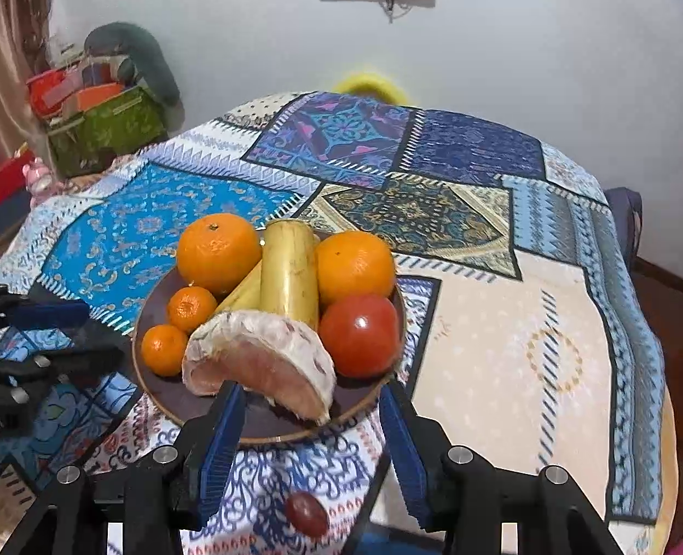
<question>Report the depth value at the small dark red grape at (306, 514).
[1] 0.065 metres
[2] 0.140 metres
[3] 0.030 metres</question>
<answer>[2]</answer>
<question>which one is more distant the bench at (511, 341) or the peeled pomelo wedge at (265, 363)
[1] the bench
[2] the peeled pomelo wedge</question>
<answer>[1]</answer>
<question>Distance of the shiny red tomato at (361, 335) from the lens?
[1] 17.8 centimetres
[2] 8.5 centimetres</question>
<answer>[1]</answer>
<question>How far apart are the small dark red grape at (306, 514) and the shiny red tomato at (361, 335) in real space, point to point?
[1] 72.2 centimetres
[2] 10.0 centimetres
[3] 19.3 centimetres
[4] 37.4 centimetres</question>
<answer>[2]</answer>
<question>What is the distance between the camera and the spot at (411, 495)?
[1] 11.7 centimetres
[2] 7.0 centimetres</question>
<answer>[2]</answer>
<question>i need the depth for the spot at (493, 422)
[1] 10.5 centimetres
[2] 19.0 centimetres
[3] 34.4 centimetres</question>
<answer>[2]</answer>
